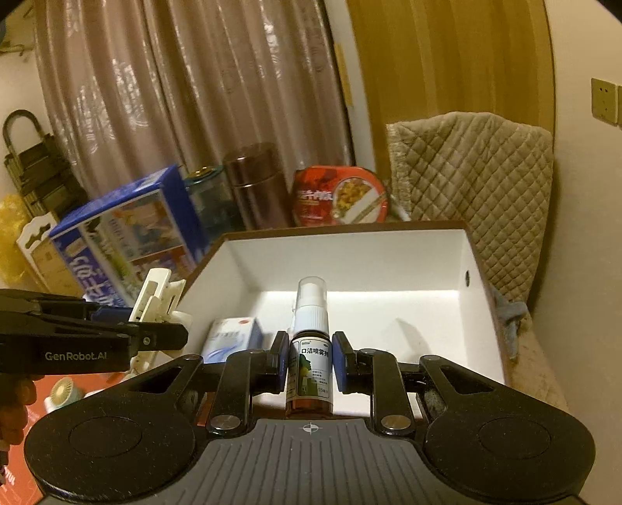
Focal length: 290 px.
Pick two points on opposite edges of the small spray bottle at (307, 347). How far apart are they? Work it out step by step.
Actual size ≈ 1.8 cm
Edges: (290, 347), (331, 347)
Size in the image = 331 - 290 = 41 px
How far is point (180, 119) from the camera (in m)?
1.220
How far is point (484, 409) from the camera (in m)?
0.055
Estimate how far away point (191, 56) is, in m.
1.067
